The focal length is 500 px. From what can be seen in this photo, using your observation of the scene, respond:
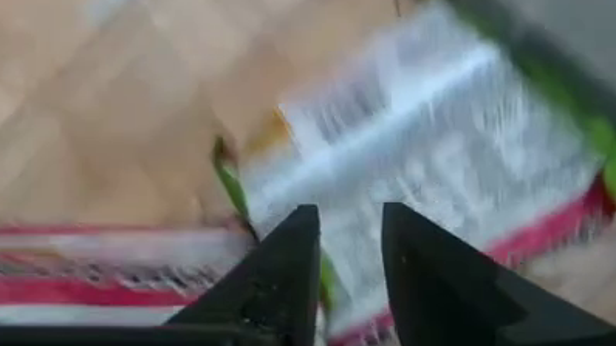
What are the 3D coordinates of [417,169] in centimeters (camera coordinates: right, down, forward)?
(4.2, -0.2, 19.7)

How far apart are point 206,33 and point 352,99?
3.87 inches

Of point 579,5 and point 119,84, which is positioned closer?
point 579,5

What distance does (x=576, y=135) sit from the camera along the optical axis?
188 millimetres

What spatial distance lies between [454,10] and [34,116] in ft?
0.78

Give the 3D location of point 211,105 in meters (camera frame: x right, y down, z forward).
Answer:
(-0.049, -0.034, 0.252)

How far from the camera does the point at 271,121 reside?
0.735ft

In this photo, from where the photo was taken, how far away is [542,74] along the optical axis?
0.637ft

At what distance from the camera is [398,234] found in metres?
0.09

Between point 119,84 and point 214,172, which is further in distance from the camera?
point 119,84

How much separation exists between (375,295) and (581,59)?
122 millimetres

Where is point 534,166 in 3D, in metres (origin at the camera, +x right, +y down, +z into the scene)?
(0.084, -0.003, 0.187)

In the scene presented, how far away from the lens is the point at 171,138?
25.5cm

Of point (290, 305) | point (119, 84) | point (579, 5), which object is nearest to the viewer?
point (290, 305)

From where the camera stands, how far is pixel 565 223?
0.18 metres

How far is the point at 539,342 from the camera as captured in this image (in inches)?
2.02

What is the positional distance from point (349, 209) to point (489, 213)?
53 mm

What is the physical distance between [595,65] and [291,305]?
0.593ft

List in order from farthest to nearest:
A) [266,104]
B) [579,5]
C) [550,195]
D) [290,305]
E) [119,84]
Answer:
[119,84] → [266,104] → [579,5] → [550,195] → [290,305]

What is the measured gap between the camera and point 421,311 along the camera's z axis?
0.08 metres

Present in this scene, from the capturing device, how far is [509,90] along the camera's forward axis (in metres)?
0.19

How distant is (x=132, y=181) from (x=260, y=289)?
0.21 meters

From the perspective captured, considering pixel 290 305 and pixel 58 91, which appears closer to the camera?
pixel 290 305
